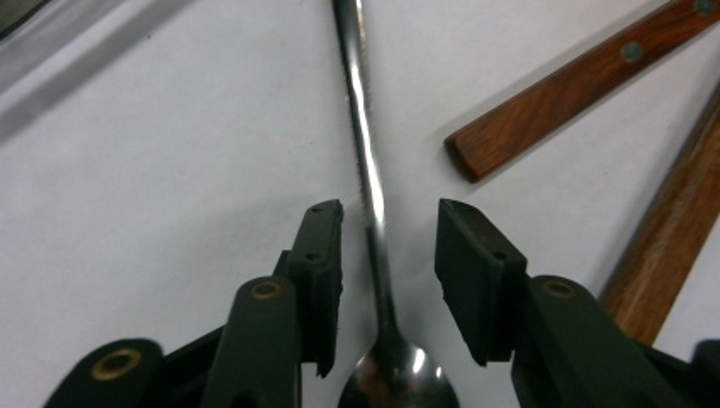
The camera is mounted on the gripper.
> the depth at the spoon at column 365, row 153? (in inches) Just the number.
4.5
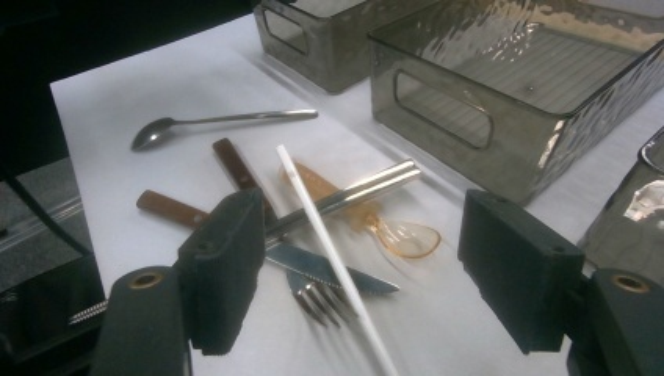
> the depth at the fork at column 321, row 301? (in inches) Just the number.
7.8
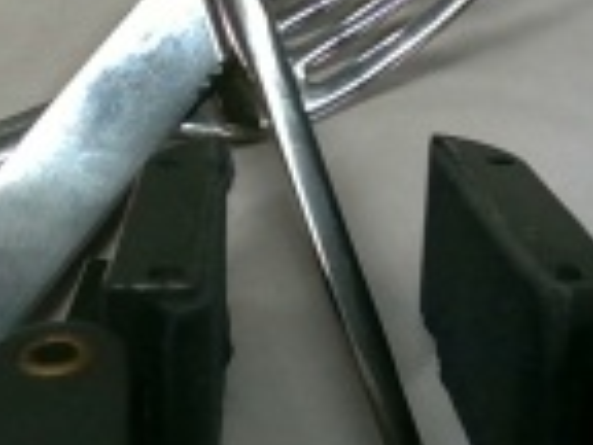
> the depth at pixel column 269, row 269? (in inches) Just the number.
4.5
